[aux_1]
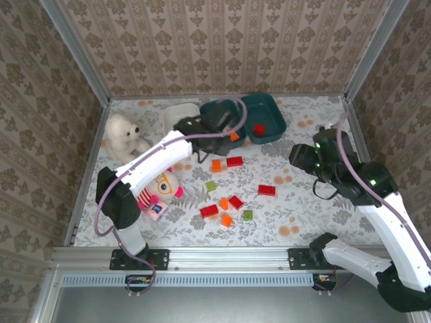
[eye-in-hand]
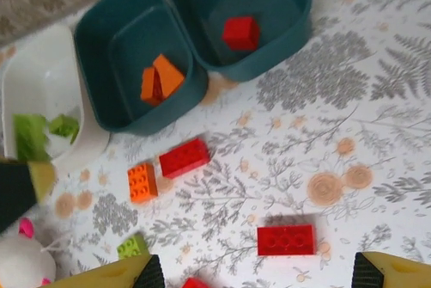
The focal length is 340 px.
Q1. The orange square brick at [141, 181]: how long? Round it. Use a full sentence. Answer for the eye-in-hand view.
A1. The physical length of the orange square brick at [141, 181] comes to roughly 2 inches.

